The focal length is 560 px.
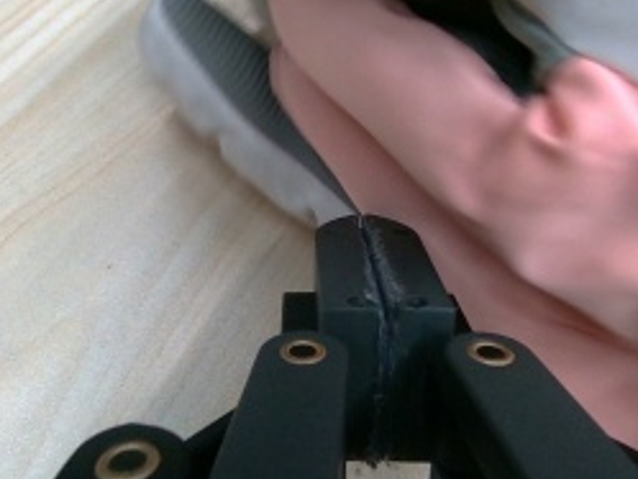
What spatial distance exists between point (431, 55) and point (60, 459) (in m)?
0.106

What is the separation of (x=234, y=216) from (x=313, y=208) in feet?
0.097

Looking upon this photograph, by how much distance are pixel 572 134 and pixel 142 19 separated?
12.3 cm

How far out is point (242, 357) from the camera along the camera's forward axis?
12.6 centimetres

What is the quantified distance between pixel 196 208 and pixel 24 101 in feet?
0.193

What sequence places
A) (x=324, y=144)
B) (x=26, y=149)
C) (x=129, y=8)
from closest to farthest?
1. (x=324, y=144)
2. (x=26, y=149)
3. (x=129, y=8)

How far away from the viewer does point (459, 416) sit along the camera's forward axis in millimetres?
67

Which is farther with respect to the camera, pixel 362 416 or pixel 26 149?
pixel 26 149

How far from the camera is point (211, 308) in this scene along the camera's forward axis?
13.0 cm

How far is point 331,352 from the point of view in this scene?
72mm

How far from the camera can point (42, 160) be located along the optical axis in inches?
5.64

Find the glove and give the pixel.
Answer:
[600, 178]

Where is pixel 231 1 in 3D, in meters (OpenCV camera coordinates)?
(-0.028, -0.076, 0.175)

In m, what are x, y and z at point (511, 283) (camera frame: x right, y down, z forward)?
(0.033, 0.007, 0.095)

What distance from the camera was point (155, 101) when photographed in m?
0.155

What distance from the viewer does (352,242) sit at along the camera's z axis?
0.316 feet

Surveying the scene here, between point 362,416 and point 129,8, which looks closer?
point 362,416

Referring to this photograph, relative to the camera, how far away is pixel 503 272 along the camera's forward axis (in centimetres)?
9.5
